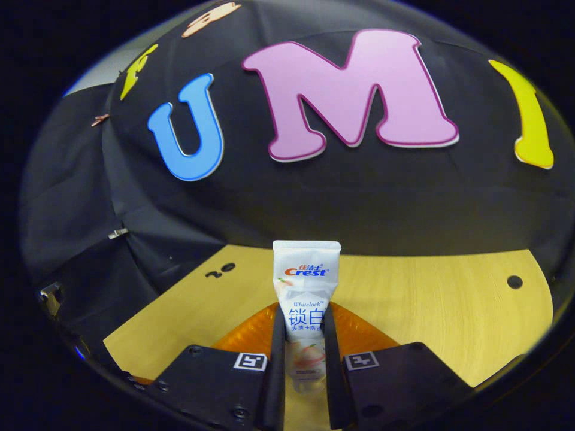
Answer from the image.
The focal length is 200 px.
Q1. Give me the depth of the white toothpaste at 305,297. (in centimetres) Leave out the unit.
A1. 11.9

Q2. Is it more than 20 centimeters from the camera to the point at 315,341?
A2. No.

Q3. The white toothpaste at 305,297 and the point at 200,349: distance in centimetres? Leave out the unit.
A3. 7.8

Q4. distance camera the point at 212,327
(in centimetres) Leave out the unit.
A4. 39.9

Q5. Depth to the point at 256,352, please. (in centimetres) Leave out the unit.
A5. 7.2

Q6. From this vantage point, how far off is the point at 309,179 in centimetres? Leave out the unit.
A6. 53.5

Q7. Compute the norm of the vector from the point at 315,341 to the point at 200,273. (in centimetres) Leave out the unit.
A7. 72.5

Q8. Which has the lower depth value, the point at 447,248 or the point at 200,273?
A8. point at 447,248

